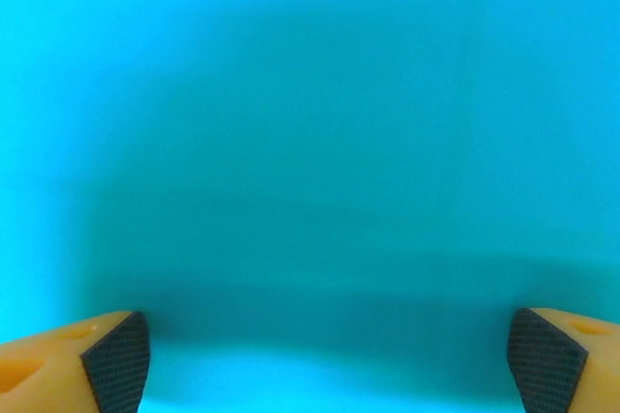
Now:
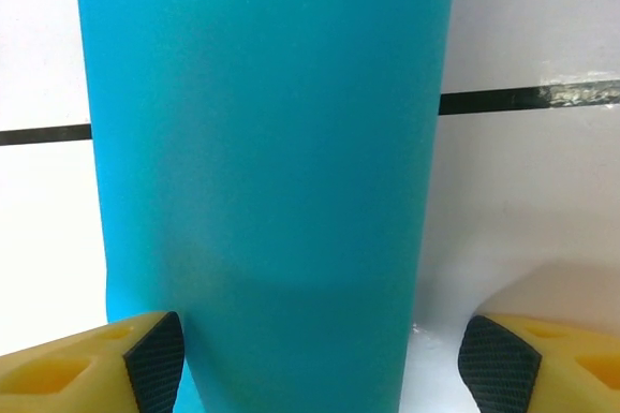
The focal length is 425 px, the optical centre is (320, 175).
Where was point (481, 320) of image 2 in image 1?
on the gripper
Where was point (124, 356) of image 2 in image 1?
on the gripper
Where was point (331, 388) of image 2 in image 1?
out of view
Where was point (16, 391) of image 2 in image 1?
on the gripper
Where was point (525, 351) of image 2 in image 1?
on the gripper
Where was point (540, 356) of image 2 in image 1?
on the gripper
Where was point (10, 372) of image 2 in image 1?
on the gripper
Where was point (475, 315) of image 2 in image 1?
on the gripper
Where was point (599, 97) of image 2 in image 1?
out of view
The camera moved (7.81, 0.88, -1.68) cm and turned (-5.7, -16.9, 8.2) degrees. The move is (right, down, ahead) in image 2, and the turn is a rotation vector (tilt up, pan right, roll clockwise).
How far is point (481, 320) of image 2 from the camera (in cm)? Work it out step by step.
In image 1: it moves with the camera, so can't triangulate
Estimated depth ≈ 8.8 cm
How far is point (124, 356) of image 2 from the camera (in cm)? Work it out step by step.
In image 1: it moves with the camera, so can't triangulate
Estimated depth ≈ 7.0 cm
